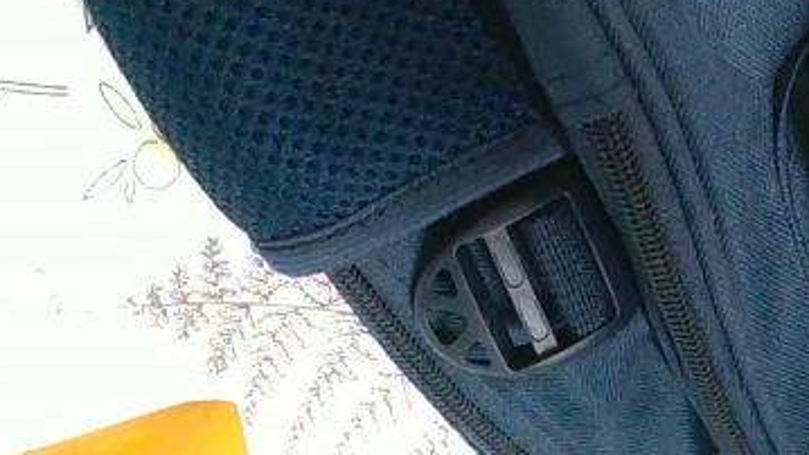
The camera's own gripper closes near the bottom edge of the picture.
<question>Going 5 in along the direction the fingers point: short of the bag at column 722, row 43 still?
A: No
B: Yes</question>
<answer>A</answer>
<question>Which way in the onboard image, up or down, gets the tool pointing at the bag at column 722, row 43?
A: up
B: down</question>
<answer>A</answer>
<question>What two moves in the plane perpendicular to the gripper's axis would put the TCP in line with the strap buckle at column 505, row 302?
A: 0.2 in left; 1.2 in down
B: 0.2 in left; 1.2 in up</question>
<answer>A</answer>
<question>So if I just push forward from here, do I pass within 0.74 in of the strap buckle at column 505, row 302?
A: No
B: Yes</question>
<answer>A</answer>
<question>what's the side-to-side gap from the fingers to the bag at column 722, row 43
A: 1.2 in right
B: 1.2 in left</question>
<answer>A</answer>
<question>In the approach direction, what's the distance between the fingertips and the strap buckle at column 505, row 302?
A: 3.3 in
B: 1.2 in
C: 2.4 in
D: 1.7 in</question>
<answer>C</answer>
